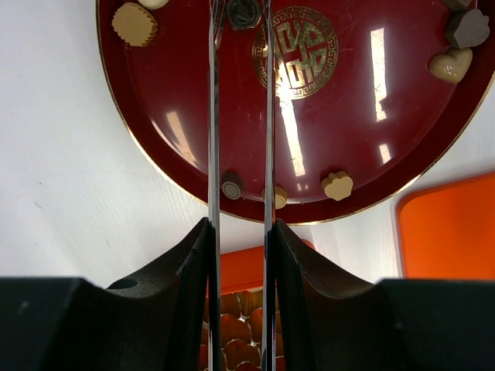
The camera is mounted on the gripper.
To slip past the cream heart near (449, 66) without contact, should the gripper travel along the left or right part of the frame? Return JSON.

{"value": "left"}

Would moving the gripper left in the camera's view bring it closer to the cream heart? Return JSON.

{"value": "no"}

